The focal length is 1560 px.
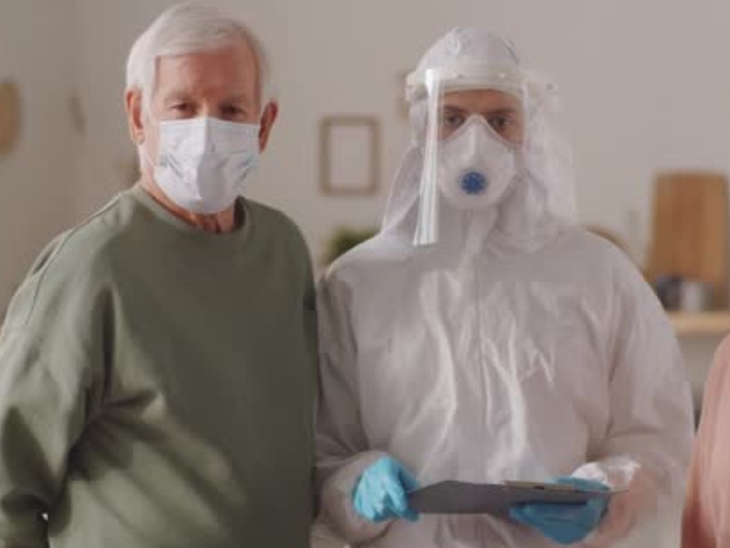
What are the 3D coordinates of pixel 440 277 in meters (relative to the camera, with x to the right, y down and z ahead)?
(0.11, 0.01, 2.25)

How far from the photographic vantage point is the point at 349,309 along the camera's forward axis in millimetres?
2257

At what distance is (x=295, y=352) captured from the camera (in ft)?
7.04

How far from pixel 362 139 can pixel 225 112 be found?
12.9 feet

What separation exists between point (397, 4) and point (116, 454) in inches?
163

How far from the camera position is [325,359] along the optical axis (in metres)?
2.27

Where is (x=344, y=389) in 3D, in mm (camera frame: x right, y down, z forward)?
(-29, 166, 2257)

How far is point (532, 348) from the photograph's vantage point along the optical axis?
219 cm

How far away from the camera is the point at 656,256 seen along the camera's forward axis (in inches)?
228

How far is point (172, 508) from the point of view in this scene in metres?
2.01

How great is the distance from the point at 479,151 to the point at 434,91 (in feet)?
0.39

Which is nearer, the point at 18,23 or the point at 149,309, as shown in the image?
the point at 149,309

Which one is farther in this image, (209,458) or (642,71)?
(642,71)

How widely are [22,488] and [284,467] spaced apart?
343 mm

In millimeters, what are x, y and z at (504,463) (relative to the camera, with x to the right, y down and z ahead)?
(192, 261, 2142)

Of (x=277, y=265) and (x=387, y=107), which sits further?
(x=387, y=107)

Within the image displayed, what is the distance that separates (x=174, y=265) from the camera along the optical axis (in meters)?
2.04

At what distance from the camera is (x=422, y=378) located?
2.19 metres

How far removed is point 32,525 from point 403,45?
4136 mm

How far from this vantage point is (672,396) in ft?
7.33

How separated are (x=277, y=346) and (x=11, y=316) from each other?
352mm
